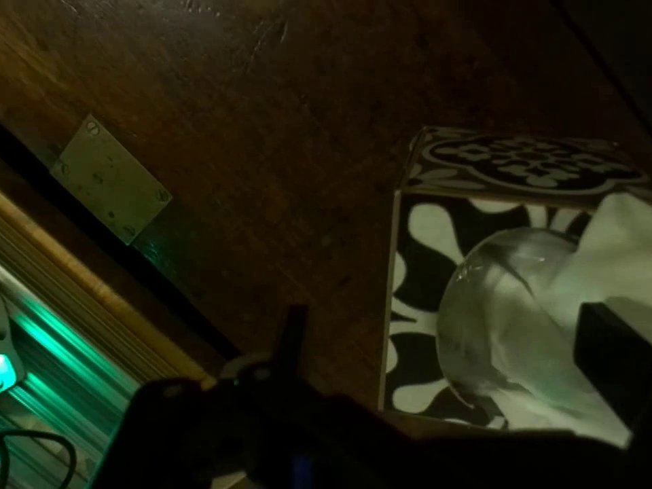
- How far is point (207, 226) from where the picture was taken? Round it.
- ~37 cm
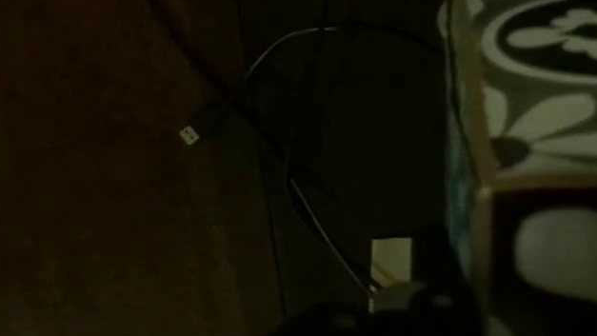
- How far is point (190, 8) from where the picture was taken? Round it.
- ~50 cm
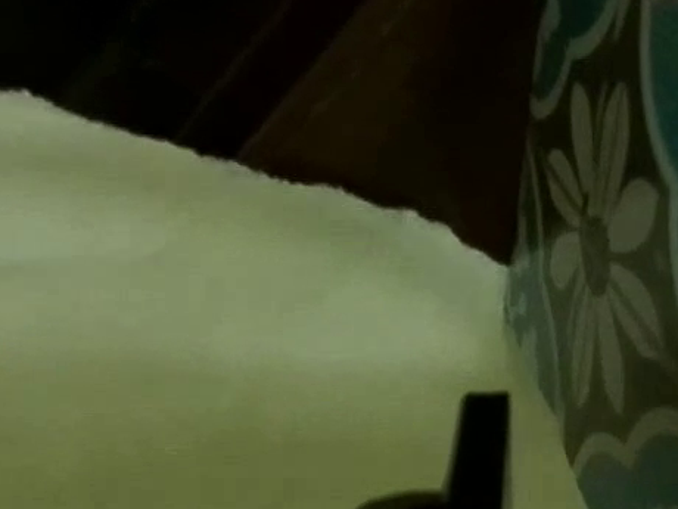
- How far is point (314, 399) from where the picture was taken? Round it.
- ~28 cm
